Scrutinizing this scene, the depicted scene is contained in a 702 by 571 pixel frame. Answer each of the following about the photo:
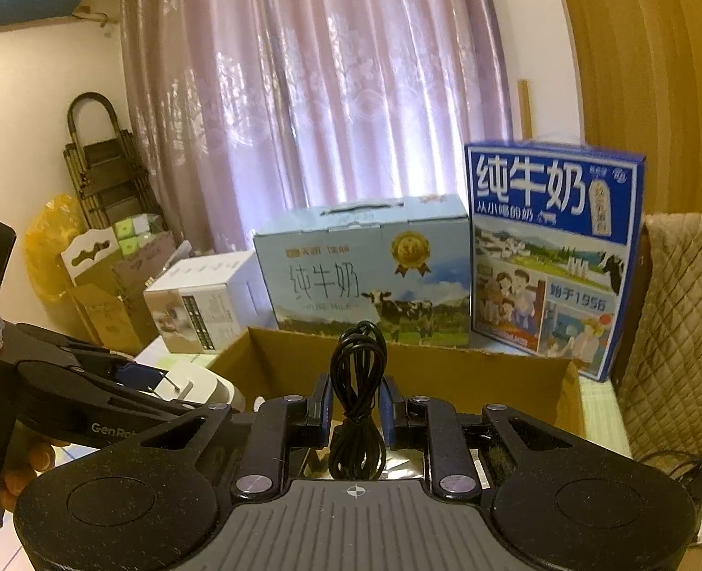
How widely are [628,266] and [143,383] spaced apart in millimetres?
452

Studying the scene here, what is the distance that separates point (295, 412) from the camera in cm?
9.1

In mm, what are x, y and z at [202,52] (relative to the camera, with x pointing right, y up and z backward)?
(-690, 1088, -1239)

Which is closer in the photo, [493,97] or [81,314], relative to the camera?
[493,97]

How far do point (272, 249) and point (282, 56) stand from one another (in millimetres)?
1158

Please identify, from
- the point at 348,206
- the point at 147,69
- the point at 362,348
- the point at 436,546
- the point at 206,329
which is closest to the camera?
the point at 436,546

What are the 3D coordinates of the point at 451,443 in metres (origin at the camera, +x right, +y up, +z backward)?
(0.022, -0.035, -0.070)

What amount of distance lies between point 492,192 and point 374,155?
38.96 inches

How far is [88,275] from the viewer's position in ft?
3.45

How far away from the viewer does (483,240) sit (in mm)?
429

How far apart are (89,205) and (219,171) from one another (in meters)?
0.72

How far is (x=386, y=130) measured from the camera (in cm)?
124.6

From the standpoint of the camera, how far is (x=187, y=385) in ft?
0.63

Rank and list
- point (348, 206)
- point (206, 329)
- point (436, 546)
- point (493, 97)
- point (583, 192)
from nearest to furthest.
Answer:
point (436, 546), point (583, 192), point (348, 206), point (206, 329), point (493, 97)

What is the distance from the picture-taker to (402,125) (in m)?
1.21

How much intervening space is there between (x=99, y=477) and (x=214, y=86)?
5.508 ft

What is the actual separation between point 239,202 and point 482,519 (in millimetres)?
1666

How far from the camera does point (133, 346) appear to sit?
110.0 cm

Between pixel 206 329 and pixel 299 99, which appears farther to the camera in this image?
pixel 299 99

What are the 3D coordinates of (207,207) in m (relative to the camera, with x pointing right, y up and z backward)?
(-0.717, 0.397, -1.615)

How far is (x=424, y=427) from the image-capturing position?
0.289ft

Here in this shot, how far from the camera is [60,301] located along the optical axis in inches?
46.00

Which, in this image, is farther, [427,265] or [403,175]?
[403,175]
